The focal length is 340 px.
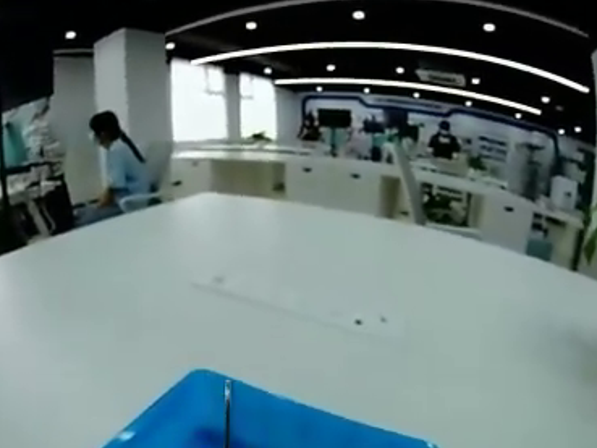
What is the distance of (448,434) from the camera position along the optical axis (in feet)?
0.720

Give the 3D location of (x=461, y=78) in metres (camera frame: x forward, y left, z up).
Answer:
(4.747, -2.724, 2.415)

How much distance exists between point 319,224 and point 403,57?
16.888 feet

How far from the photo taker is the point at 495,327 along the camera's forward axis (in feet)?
1.273

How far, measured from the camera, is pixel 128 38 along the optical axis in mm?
3241

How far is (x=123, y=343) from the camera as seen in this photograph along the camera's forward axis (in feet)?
0.969

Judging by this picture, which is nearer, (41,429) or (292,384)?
(41,429)

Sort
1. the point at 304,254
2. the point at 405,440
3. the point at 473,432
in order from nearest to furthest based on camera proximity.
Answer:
the point at 405,440 < the point at 473,432 < the point at 304,254

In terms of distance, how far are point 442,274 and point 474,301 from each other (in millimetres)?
97

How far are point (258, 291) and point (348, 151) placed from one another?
210.44 inches

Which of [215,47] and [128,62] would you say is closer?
[128,62]

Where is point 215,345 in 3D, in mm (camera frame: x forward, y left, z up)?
(313, 79, -119)

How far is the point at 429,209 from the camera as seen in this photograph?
4559 millimetres

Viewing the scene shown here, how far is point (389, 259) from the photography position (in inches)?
23.25

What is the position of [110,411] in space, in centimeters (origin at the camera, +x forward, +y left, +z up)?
(20.6, 14.2, -14.4)

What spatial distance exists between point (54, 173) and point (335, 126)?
4.158 meters

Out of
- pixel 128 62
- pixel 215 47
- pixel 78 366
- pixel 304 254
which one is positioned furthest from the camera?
pixel 215 47

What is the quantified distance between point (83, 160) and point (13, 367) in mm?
4682

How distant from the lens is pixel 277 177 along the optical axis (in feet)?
13.046

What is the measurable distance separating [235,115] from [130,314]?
585.1 cm

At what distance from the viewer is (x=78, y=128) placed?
3844mm

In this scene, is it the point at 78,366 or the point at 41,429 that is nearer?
the point at 41,429

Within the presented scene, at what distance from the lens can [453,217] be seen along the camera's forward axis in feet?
14.470
